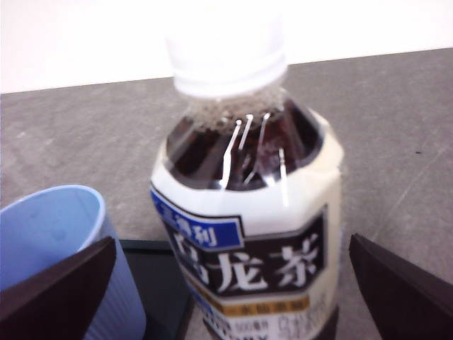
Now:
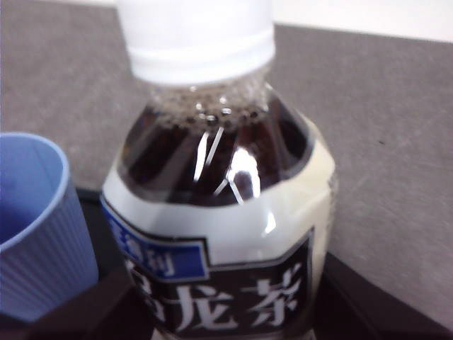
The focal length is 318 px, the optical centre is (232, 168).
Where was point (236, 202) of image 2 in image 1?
moved
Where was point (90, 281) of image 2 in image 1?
[138, 325]
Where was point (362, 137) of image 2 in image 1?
[397, 151]
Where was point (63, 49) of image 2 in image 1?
[106, 123]
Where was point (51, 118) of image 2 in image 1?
[99, 182]
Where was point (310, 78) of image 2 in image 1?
[333, 105]
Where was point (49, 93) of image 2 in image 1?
[96, 161]
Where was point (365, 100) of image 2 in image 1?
[393, 115]
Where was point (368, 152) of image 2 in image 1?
[405, 164]
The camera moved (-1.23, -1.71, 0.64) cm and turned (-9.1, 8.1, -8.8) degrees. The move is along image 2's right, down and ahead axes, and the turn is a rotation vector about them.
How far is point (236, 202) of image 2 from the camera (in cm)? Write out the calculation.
Same point in image 1: it moved, so can't triangulate
Depth by eye ≈ 5.9 cm
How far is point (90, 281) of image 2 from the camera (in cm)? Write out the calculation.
Same point in image 1: (138, 325)
Lens distortion: small
With the camera's turn undone = (138, 325) rotated by (9.1, -8.1, 8.8) degrees = (75, 254)
Shift in y = 254 - 281 = -27 px
Pixels from centre = 254 - 168 = 86 px
Depth = (focal length * move down - pixels from centre * move ahead) / shift = (318 * (-1.71) - 86 * 0.64) / (-27) = (-543.78 - 55.04) / (-27) = -598.82 / (-27) = 22.2 cm
